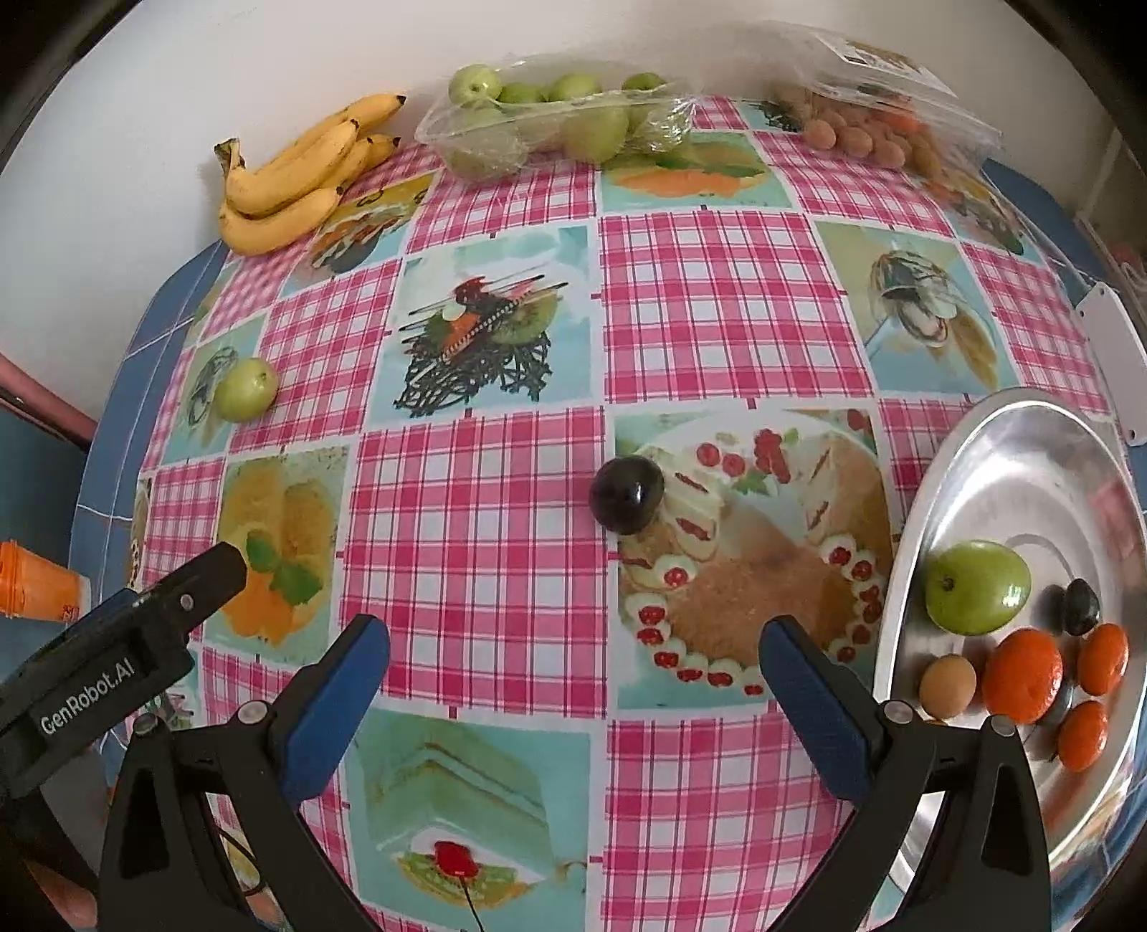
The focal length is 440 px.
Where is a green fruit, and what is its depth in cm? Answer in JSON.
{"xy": [591, 134], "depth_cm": 20.3}
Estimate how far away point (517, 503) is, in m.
0.175
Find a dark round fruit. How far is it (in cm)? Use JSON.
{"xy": [627, 490], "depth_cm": 14.3}
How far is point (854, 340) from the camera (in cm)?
16.7
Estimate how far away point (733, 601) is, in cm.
14.9
